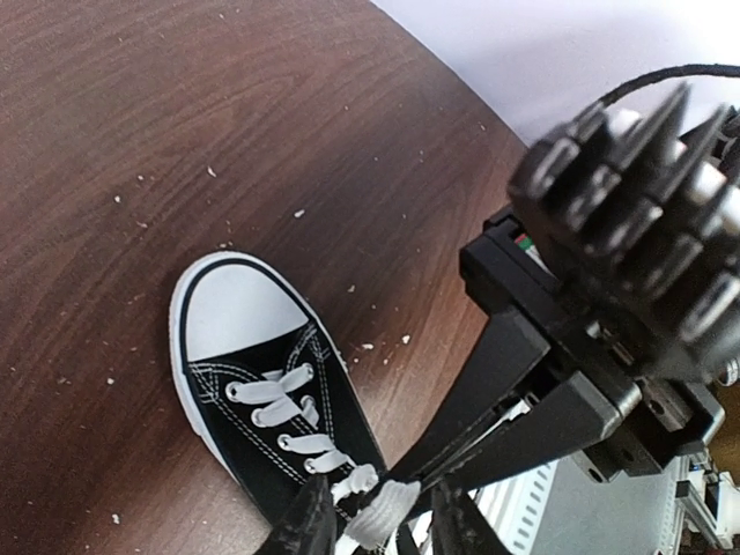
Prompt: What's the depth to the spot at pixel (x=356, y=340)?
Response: About 0.256 metres

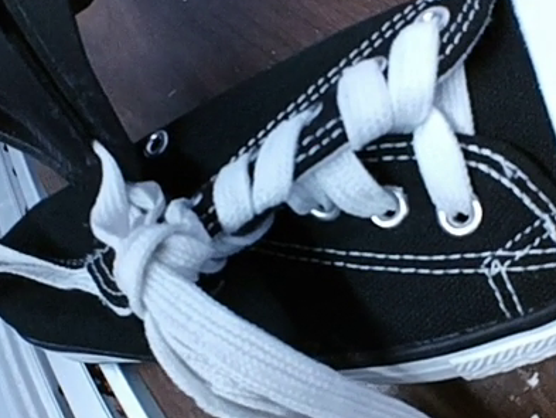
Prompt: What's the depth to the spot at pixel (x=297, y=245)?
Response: About 0.112 metres

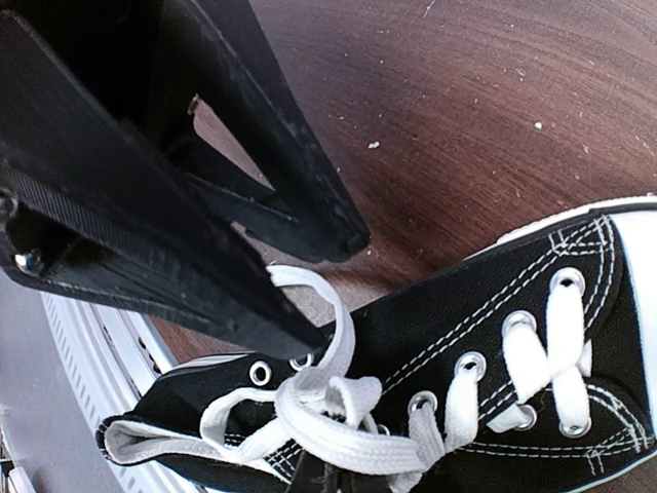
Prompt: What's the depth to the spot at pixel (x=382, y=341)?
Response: About 0.102 metres

